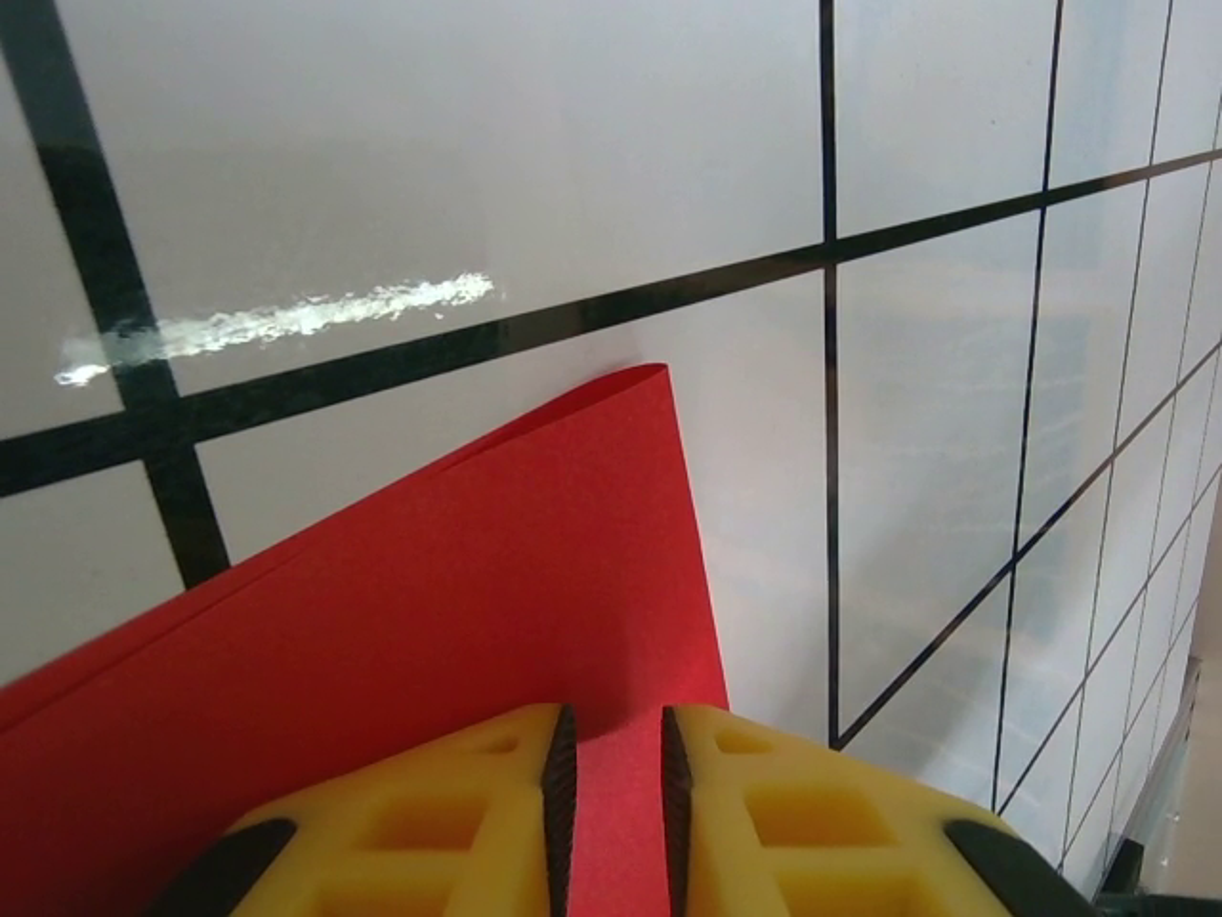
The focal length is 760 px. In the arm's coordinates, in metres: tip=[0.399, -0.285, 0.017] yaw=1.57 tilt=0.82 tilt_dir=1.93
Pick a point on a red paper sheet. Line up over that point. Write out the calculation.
Red paper sheet: pixel (527, 572)
Going straight down, the gripper lands at: (592, 723)
Error right in the image ≈ -0.009 m
Error up in the image ≈ 0.023 m
Image right, in the arm's axes = (cos(yaw), sin(yaw)) = (cos(1.57), sin(1.57)) = (0.001, 1.000)
Image up, in the arm's axes = (-sin(yaw), cos(yaw)) = (-1.000, 0.001)
Move = error right * image right + error up * image up = -0.009 * (0.001, 1.000) + 0.023 * (-1.000, 0.001) = (-0.023, -0.009) m
New position = tip + move = (0.399, -0.285) + (-0.023, -0.009) = (0.376, -0.294) m
Distance to move = sqrt((-0.023)^2 + (-0.009)^2) = 0.025 m
Lined up before moving (within 0.02 m)? 0.025 >= 0.02, so no
